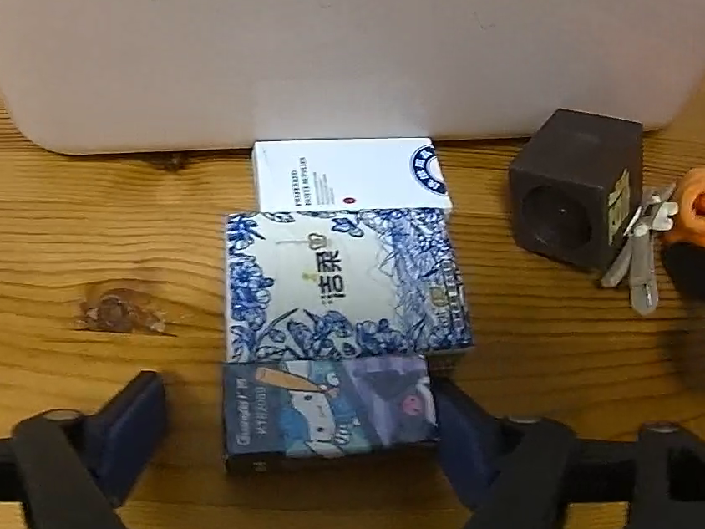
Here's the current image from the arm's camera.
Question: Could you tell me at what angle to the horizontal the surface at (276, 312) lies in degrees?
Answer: 6 deg

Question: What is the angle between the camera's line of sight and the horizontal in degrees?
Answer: 56 deg

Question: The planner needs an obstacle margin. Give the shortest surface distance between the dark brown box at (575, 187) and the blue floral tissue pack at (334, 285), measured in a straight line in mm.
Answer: 25 millimetres

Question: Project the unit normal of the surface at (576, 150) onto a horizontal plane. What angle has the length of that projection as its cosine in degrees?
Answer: 67 deg

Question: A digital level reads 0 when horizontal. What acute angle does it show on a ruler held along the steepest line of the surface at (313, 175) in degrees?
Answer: 2 deg

